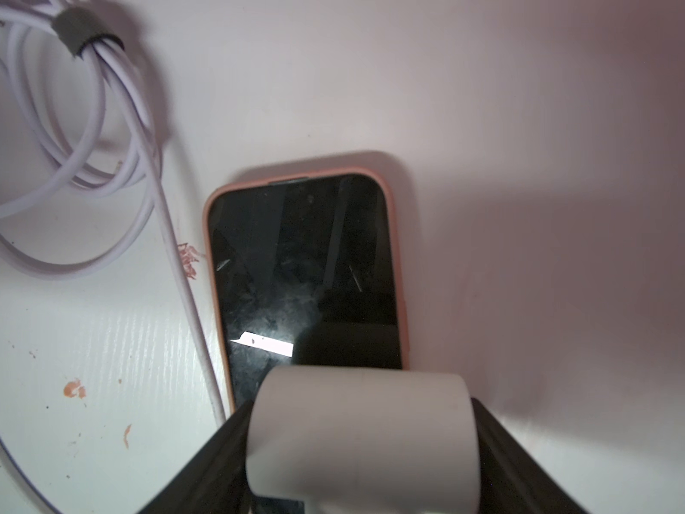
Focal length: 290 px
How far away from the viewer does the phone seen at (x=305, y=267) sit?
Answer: 0.111 m
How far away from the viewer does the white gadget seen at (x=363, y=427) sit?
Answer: 0.074 m
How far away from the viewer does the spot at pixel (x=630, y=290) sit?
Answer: 0.098 m
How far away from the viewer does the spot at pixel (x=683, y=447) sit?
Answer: 0.100 m
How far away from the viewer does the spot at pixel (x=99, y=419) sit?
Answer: 0.150 m
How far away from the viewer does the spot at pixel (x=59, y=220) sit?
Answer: 0.142 m
